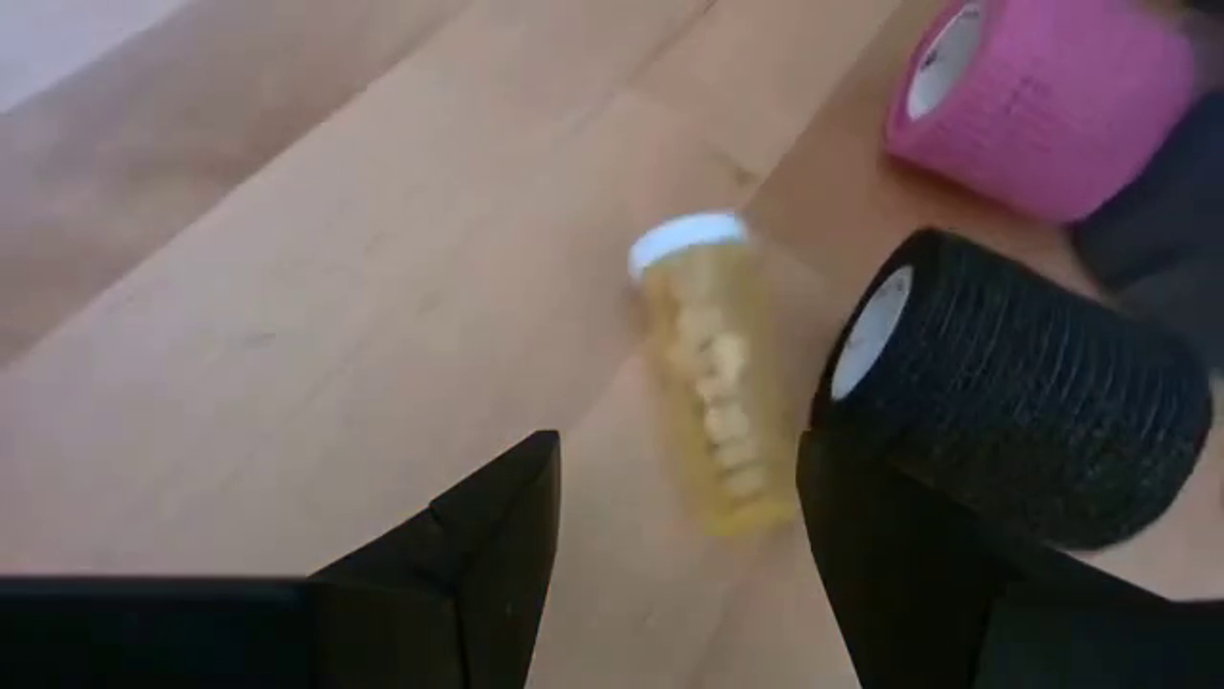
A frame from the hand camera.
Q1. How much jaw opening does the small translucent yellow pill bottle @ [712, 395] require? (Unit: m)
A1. 0.028 metres

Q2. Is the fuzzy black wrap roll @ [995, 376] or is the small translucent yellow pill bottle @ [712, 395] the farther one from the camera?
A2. the small translucent yellow pill bottle

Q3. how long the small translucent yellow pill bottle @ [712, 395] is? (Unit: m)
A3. 0.070 metres

